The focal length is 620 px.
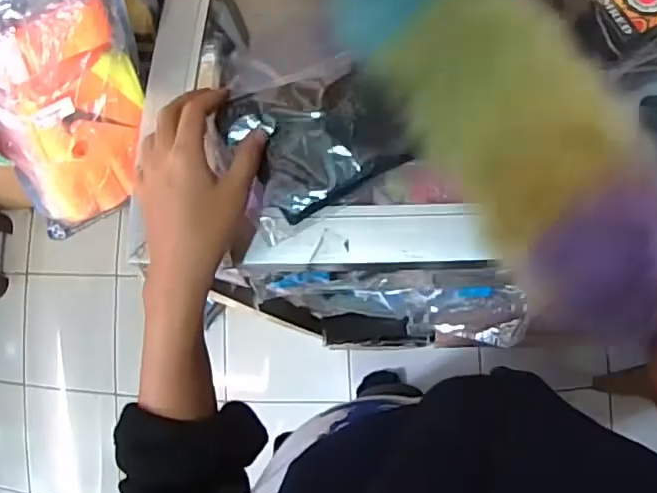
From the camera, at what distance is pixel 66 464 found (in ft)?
4.861

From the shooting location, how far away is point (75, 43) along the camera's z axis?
0.405 m

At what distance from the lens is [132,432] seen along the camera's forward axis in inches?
15.44

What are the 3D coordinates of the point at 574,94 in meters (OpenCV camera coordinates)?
(0.141, -0.087, 0.327)

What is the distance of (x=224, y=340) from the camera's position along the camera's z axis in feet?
4.865

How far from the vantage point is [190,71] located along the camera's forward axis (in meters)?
0.475

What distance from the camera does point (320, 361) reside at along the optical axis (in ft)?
4.789

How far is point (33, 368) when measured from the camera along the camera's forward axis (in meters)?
1.539

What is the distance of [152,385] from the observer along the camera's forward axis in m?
0.387

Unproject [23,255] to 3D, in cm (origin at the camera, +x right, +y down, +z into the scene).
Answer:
(-88.5, 4.5, 161.8)

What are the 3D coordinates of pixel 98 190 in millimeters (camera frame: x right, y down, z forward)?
(-205, -44, 517)

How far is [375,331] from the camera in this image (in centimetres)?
107.6
